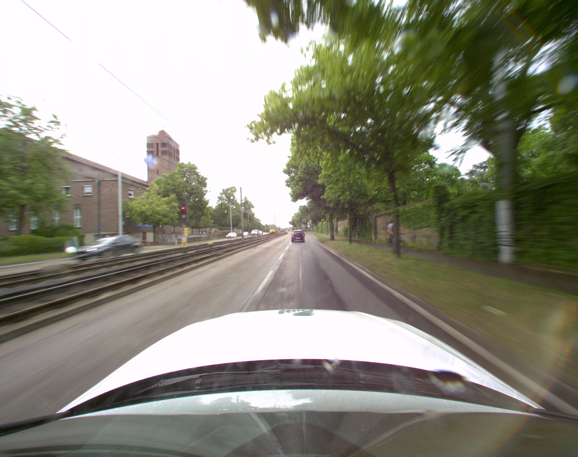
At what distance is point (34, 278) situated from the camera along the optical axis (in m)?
7.06

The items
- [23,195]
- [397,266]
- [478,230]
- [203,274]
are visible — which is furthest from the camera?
[23,195]

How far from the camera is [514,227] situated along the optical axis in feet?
22.9

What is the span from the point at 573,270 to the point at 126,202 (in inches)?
1618

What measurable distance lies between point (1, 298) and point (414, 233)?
16462 mm

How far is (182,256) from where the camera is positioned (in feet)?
40.4

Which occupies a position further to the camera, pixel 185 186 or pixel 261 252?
pixel 185 186

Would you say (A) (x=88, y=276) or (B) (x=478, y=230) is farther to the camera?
(B) (x=478, y=230)

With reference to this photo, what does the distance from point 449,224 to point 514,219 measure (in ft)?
8.93

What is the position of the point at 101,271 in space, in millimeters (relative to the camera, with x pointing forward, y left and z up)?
(8173, 7243, -1633)

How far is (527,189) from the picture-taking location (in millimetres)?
6544

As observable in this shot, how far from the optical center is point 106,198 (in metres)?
30.9

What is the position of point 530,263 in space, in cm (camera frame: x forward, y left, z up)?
(636, -698, -105)

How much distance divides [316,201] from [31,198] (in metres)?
26.0

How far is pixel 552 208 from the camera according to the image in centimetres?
601

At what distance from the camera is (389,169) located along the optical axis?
8.06 m

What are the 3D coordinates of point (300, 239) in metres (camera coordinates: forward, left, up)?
(25.79, -0.89, -1.45)

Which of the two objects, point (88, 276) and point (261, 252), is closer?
point (88, 276)

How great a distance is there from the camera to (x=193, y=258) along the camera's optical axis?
12538mm

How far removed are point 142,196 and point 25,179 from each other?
37.8 feet

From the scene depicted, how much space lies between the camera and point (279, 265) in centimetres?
891

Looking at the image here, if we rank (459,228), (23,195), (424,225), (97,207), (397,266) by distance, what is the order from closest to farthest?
(397,266)
(459,228)
(424,225)
(23,195)
(97,207)

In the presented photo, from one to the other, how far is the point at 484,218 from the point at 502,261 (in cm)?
158
